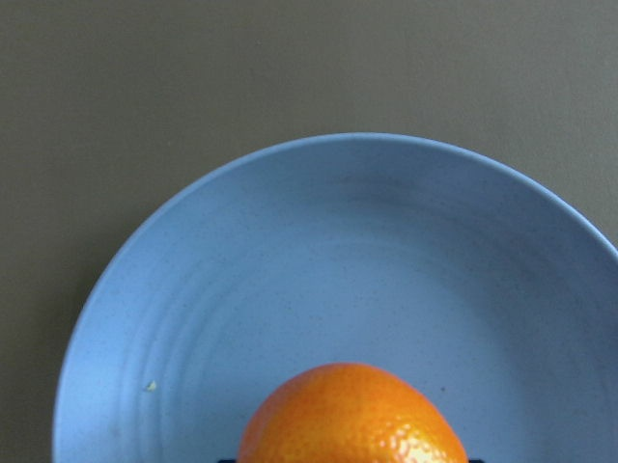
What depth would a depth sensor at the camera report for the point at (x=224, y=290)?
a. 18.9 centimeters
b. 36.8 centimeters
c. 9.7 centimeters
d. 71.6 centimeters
a. 18.9 centimeters
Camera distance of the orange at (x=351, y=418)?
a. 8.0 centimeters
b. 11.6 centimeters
b. 11.6 centimeters
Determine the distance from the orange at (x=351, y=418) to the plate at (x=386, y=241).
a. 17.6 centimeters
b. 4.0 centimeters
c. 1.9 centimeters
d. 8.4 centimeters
d. 8.4 centimeters
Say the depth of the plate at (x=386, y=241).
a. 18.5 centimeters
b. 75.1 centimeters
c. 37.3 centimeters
a. 18.5 centimeters
